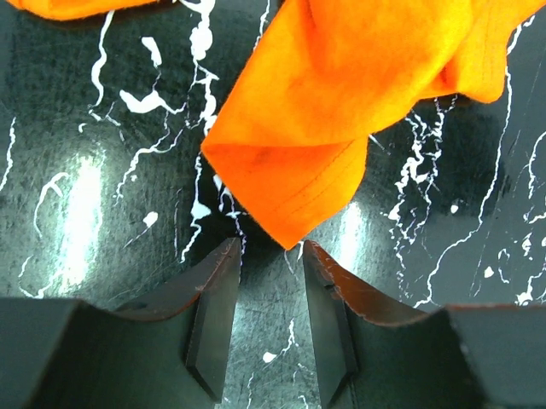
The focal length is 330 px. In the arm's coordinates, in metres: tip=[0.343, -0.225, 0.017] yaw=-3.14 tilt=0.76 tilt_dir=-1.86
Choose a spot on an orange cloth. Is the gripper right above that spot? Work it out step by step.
Orange cloth: pixel (338, 68)
Spot straight below the gripper: (266, 246)
Gap right in the image ≈ 0.020 m
Gap up in the image ≈ 0.075 m
Image right, in the arm's axes = (cos(yaw), sin(yaw)) = (cos(-3.14), sin(-3.14)) = (-1.000, -0.002)
Image up, in the arm's axes = (-sin(yaw), cos(yaw)) = (0.002, -1.000)
Move = gap right × image right + gap up × image up = 0.020 × (-1.000, -0.002) + 0.075 × (0.002, -1.000) = (-0.020, -0.075) m
New position = tip + move = (0.343, -0.225) + (-0.020, -0.075) = (0.323, -0.300) m
Length of the move = √((-0.020)² + (-0.075)²) = 0.078 m
Lined up (within 0.02 m)? 0.078 ≥ 0.02, so no
